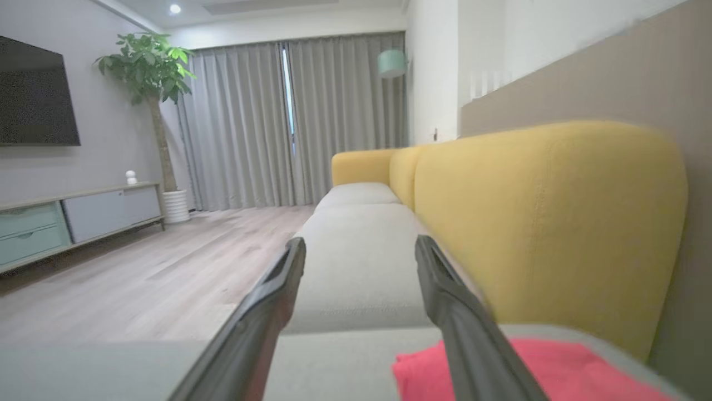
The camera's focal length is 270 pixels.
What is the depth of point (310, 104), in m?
3.450
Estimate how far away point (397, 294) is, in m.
0.580
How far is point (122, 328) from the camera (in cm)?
110.1
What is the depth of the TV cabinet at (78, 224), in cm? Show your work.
Physical size ≈ 36.9 cm
Endpoints: (73, 193), (82, 245)
Apparent size = √((82 − 73)² + (245 − 193)²) = 53 px
Distance from the camera = focal length × physical size ÷ apparent size = 270 × 36.9 ÷ 53 = 188.0 cm
